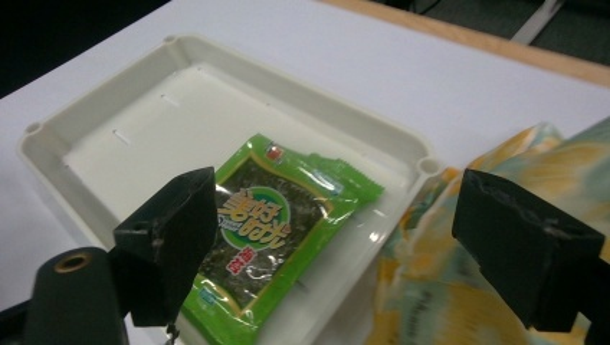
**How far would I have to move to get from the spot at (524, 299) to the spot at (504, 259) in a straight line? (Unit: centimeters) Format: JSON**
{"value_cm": 0.9}

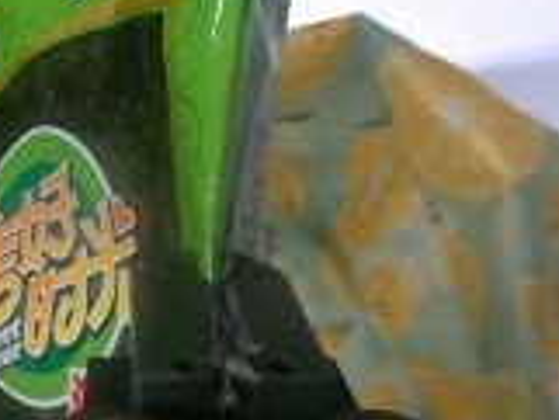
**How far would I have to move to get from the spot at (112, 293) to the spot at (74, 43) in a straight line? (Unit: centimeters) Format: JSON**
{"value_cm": 6.0}

